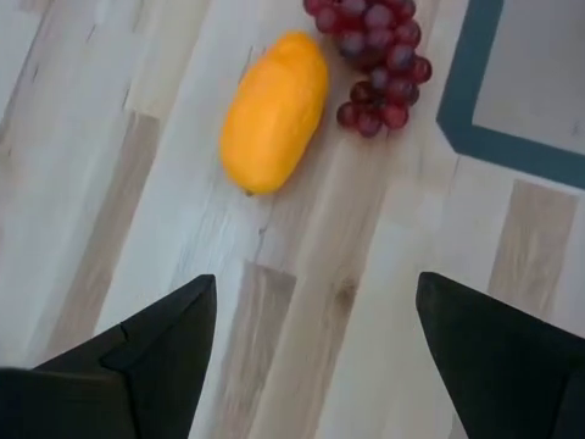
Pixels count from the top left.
Camera distance of the point at (148, 387) in millimeters? Leave out the unit. 64
Camera distance of the point at (313, 372) in millimeters? Leave out the unit. 277
Camera distance of the point at (104, 250) in millimeters? Leave out the unit. 291
Camera distance of the point at (299, 48) in millimeters? Leave out the unit. 260
Camera distance of the point at (188, 39) in millimeters? Leave out the unit. 312
